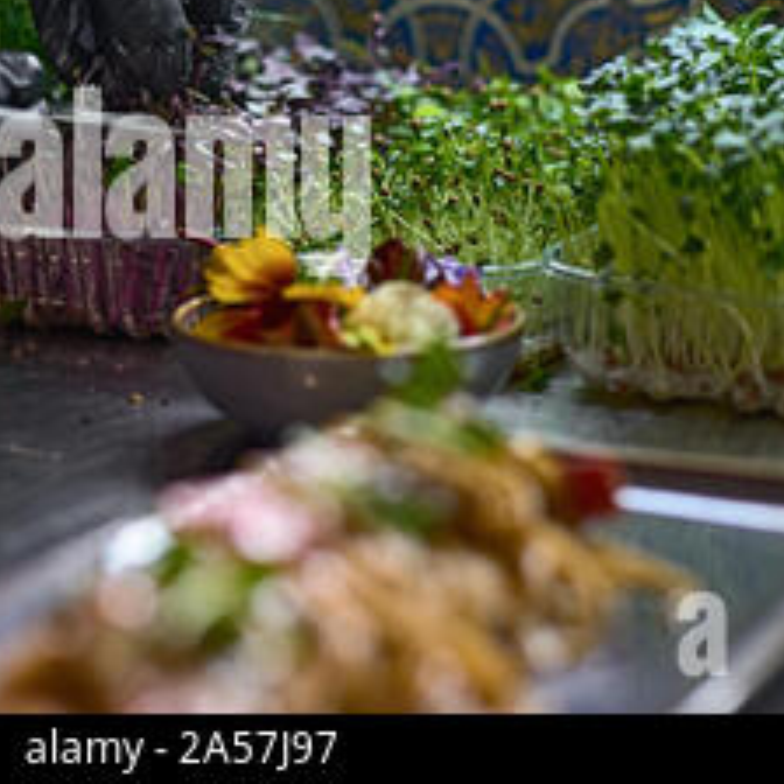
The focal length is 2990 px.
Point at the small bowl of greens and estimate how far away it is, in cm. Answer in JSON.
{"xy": [337, 334], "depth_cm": 99.5}
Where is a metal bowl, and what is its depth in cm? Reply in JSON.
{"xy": [316, 372], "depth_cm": 98.2}
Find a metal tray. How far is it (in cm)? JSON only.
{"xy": [635, 670], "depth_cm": 85.0}
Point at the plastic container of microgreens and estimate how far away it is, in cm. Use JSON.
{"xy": [78, 278], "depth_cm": 117.8}
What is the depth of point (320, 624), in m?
0.779
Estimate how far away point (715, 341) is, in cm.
107.3
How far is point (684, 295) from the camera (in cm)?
106.3
